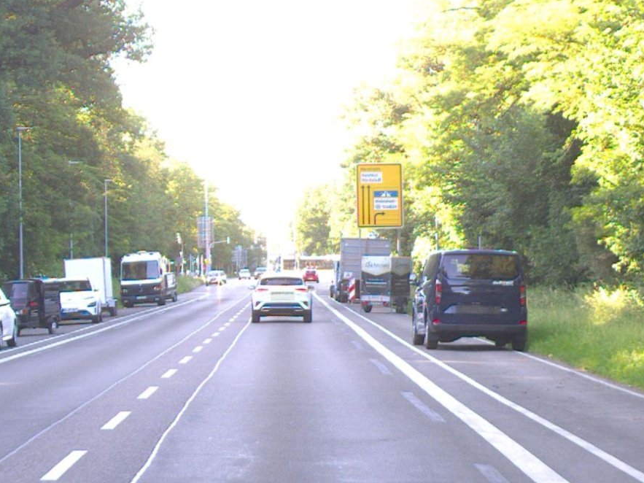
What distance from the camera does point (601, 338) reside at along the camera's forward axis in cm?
4550

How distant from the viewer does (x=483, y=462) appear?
1949 centimetres

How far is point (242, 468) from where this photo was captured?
19.0 m

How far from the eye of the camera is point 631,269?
261 ft

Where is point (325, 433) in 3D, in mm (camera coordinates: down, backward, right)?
(1764, -23128, 36)

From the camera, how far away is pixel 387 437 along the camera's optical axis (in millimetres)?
22628

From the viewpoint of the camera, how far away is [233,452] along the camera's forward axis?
817 inches

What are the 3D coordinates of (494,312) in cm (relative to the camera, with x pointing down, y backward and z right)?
(138, -4881, 337)

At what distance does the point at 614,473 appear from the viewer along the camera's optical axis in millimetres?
18963

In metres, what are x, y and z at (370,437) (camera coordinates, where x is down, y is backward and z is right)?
(1.77, -22.69, 0.45)

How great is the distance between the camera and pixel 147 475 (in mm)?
18448

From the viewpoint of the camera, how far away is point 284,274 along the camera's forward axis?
74.4 meters

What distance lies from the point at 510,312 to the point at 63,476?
3094cm
